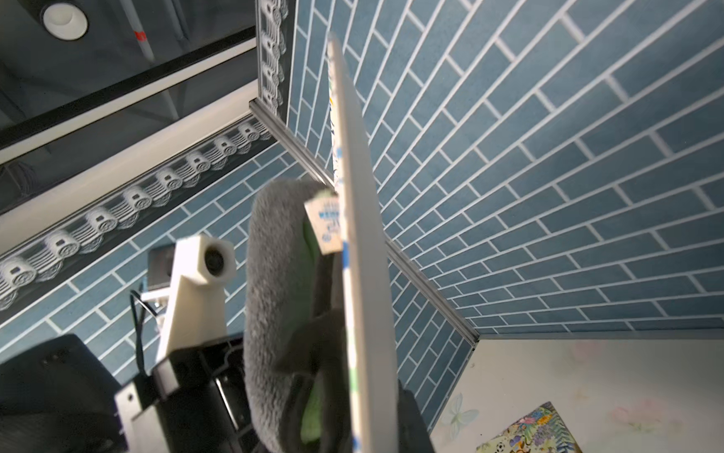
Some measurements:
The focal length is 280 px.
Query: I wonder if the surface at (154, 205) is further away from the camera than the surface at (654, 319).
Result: Yes.
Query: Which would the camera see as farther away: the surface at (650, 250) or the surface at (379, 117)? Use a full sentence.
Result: Seen from the camera, of the surface at (650, 250) and the surface at (379, 117) the further one is the surface at (379, 117).
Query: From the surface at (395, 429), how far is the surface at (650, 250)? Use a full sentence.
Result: The actual distance between the surface at (395, 429) and the surface at (650, 250) is close to 20.6 in.
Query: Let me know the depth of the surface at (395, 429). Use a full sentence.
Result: Along the camera's viewing axis, the surface at (395, 429) is 2.5 in out.
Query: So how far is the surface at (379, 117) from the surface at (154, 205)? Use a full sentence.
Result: The 3D distance between the surface at (379, 117) and the surface at (154, 205) comes to 21.1 in.
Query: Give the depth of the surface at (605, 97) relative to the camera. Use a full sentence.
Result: From the lens, the surface at (605, 97) is about 12.6 in away.
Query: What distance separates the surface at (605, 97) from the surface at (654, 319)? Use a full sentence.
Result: The surface at (654, 319) lies at a distance from the surface at (605, 97) of about 14.7 in.
